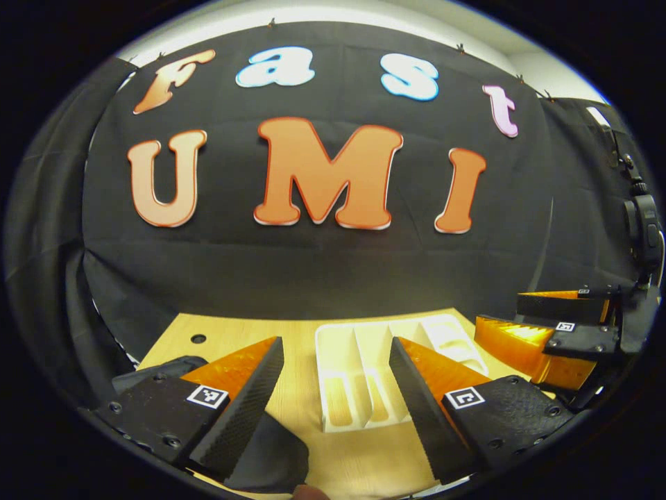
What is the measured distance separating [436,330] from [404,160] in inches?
19.94

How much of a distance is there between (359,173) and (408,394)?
0.55 m

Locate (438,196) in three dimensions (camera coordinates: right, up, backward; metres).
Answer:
(0.312, 0.181, -0.592)

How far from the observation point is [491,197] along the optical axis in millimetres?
600

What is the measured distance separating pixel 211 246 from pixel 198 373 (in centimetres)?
59.6

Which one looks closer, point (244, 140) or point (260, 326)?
point (244, 140)

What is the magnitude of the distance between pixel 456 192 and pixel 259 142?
1.942 feet

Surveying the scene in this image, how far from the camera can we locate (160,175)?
0.49m

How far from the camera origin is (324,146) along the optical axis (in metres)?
0.52

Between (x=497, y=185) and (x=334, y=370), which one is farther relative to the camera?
(x=497, y=185)

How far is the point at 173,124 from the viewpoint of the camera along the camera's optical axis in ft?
1.44

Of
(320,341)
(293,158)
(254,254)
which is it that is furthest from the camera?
(254,254)

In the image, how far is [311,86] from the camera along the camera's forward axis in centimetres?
44.9

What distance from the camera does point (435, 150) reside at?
0.54 m

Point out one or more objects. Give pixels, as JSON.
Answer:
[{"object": "white bookshelf", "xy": [368, 375]}, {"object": "black schoolbag", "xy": [268, 451]}]

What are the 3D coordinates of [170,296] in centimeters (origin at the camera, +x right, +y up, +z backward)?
(-61.5, -19.7, -65.7)

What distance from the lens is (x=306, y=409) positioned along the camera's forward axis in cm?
37.8

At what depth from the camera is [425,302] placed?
2.367 ft
